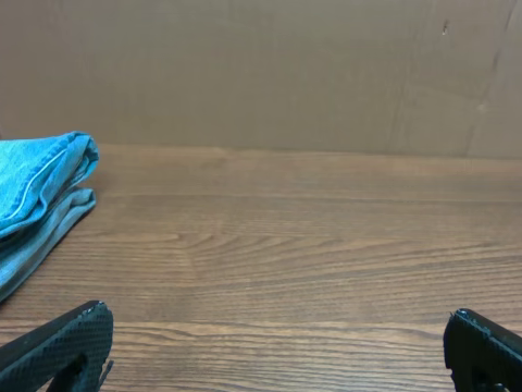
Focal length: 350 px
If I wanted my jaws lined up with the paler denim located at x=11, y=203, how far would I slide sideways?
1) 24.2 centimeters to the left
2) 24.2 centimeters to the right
1
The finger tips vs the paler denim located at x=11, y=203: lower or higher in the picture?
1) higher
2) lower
2
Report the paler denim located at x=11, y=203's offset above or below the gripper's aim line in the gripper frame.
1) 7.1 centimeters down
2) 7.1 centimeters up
1
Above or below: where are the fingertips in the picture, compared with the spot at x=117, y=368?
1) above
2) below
1
